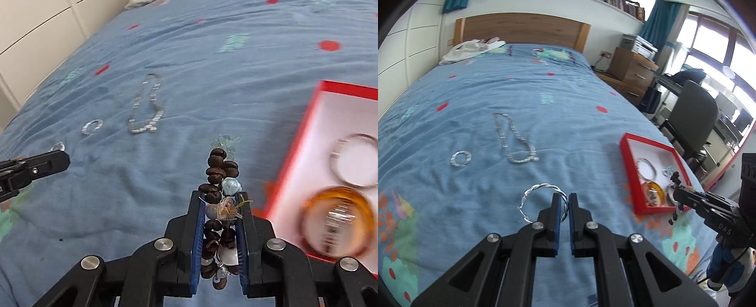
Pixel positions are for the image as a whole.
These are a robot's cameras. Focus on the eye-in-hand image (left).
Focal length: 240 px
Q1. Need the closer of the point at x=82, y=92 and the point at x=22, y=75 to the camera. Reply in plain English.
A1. Looking at the point at x=82, y=92 and the point at x=22, y=75, what sits nearer the lens is the point at x=82, y=92.

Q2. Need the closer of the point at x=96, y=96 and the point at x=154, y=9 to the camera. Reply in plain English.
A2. Looking at the point at x=96, y=96 and the point at x=154, y=9, what sits nearer the lens is the point at x=96, y=96.

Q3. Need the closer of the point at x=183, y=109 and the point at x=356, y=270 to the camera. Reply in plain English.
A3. Looking at the point at x=183, y=109 and the point at x=356, y=270, what sits nearer the lens is the point at x=356, y=270.

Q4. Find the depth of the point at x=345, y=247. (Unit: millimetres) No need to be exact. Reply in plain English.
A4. In this image, the depth of the point at x=345, y=247 is roughly 159 mm.

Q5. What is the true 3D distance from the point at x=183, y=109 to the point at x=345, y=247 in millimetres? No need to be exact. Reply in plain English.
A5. The actual distance between the point at x=183, y=109 and the point at x=345, y=247 is close to 279 mm.

